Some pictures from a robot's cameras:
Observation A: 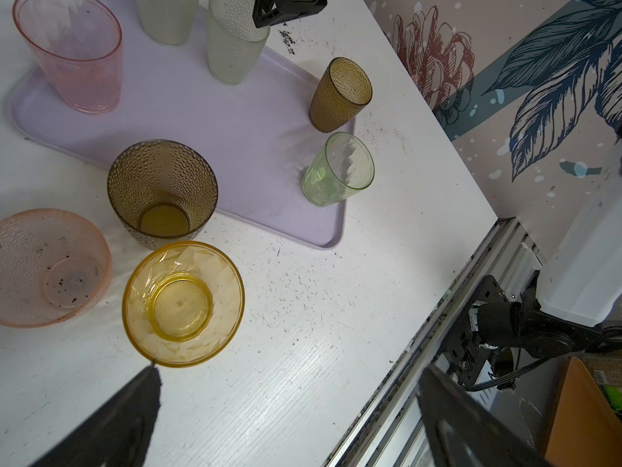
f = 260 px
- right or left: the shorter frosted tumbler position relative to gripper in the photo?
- Left
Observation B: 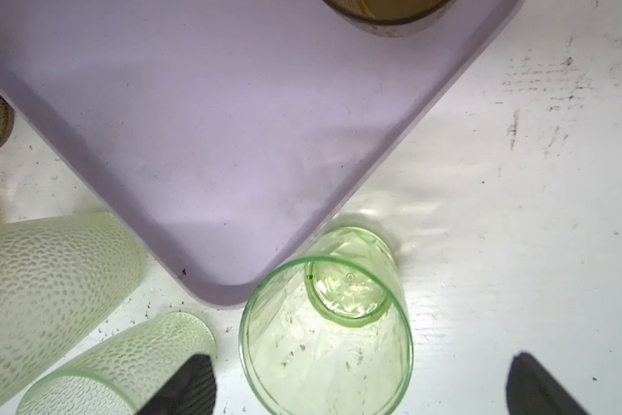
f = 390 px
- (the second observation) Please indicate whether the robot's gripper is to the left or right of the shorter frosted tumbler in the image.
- Right
